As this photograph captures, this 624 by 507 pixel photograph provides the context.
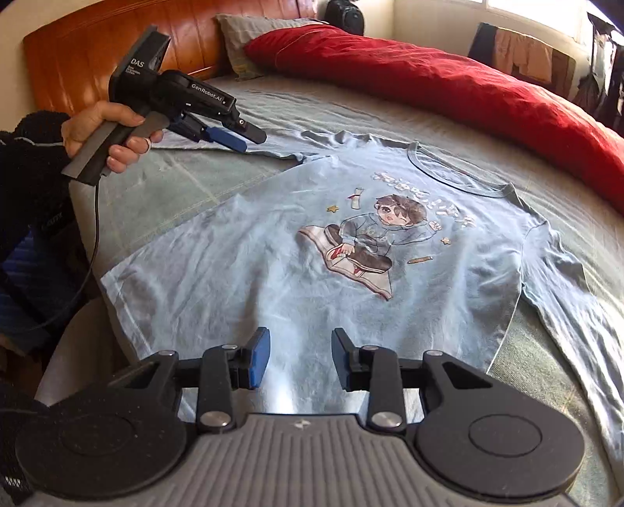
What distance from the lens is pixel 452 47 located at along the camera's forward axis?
5.218 feet

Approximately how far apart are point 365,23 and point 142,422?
2.31m

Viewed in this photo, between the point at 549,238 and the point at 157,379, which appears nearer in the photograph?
the point at 157,379

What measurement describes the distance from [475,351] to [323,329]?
5.43 inches

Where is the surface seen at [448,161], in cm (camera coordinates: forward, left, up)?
(45.2, -26.6, 19.3)

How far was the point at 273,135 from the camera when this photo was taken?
0.53m

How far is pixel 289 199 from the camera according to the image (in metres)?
0.37

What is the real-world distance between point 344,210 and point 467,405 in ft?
1.02

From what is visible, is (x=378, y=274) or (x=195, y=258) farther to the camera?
(x=195, y=258)

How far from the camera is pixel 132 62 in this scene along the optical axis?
19.9cm

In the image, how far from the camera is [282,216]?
35.0cm

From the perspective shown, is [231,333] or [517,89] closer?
[231,333]

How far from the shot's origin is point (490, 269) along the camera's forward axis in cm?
26.9

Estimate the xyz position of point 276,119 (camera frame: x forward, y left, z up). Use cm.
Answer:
(60.4, 5.6, 34.0)

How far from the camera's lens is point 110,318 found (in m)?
0.29

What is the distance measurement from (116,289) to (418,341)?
325mm

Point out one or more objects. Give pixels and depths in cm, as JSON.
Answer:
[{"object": "bed", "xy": [167, 183], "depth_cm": 43.3}, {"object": "light blue long-sleeved shirt", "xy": [273, 250], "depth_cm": 31.1}, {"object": "red duvet", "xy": [448, 90], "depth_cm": 56.7}]

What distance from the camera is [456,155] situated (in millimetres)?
475
